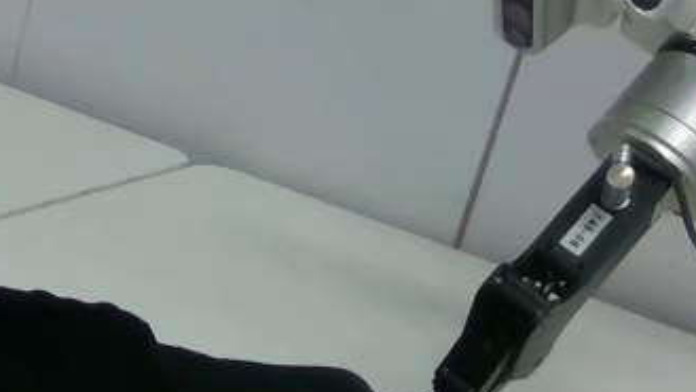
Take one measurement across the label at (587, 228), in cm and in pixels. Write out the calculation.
Real size: about 2.2 cm
Opposite edges: (569, 251), (602, 210)
Size in the image = sqrt((602 - 569)^2 + (251 - 210)^2) = 53 px
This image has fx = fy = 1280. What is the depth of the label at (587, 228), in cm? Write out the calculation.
Distance from the camera = focal length * real size / size in the image = 1280 * 2.2 / 53 = 53.1 cm
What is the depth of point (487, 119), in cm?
87.2
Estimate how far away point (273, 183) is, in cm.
93.5
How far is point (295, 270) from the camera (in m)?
0.753
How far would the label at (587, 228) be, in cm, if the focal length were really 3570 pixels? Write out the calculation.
Distance from the camera = focal length * real size / size in the image = 3570 * 2.2 / 53 = 148.2 cm
